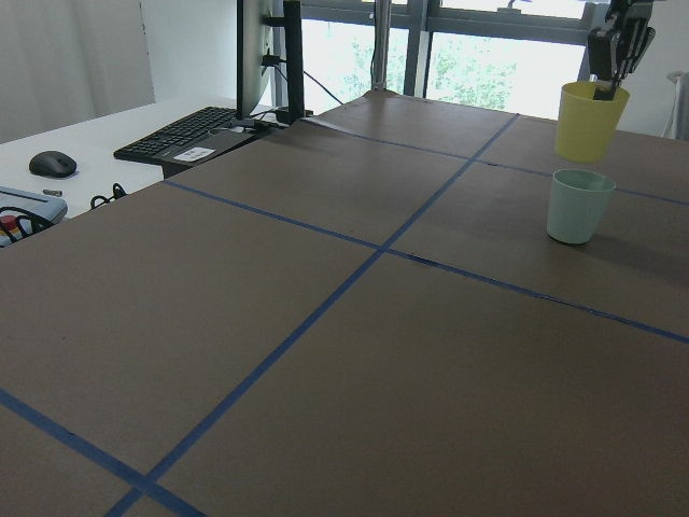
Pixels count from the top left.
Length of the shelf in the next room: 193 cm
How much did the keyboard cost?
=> The photo can't tell me that.
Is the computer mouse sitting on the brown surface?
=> No, the mouse is on the white desk.
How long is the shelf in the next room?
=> 193 cm.
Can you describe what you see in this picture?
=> A brown tabletop marked with blue lines has a pale green cup on it and a yellow cup held by a gripper above, with a monitor, keyboard and mouse to the left and windows behind.
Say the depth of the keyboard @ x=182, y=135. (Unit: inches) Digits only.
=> 47.6
